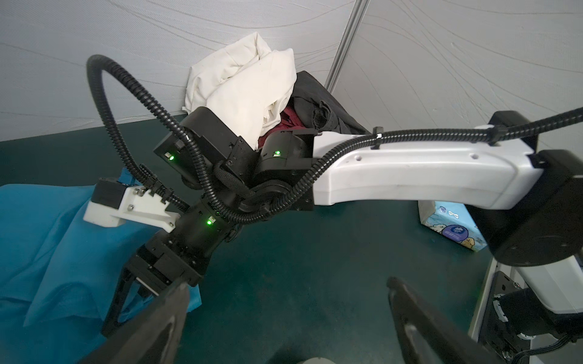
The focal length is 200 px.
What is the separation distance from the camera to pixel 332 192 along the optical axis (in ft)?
0.562

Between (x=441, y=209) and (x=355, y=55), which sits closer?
(x=441, y=209)

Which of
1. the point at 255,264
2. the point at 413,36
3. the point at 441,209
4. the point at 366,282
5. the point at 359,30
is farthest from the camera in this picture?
the point at 359,30

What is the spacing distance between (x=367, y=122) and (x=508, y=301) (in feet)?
2.024

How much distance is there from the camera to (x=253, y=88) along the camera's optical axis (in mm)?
497

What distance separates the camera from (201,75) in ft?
1.587

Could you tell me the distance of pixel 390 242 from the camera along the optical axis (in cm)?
45.4

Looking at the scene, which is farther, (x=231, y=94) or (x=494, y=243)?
(x=231, y=94)

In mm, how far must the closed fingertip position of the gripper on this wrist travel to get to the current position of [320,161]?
92

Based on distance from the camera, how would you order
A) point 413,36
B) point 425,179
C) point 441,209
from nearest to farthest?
point 425,179 < point 441,209 < point 413,36

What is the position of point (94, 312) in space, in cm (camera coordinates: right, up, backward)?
(-21.4, -14.0, -22.4)

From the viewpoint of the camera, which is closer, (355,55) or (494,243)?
(494,243)

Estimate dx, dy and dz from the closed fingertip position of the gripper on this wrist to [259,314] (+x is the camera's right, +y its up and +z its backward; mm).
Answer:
(-42, -138, -205)

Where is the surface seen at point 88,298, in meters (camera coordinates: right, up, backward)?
(-0.214, -0.121, -0.217)

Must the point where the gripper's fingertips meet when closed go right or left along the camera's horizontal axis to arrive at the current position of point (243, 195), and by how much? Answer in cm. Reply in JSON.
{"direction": "left", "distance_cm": 4.0}

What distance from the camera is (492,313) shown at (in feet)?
1.304

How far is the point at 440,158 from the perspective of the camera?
14.8 centimetres

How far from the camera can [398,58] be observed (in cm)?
67.8

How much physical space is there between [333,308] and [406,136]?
0.288 meters

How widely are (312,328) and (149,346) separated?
0.297 m

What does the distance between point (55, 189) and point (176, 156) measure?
0.230m

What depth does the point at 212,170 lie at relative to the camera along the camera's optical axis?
184 millimetres

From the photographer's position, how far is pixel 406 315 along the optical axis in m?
0.083

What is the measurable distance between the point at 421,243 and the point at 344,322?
280 millimetres

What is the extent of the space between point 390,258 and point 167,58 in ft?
2.019

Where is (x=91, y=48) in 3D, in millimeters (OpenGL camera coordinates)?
(-336, 204, -345)

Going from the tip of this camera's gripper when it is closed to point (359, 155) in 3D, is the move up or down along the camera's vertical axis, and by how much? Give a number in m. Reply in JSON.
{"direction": "up", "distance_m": 0.067}
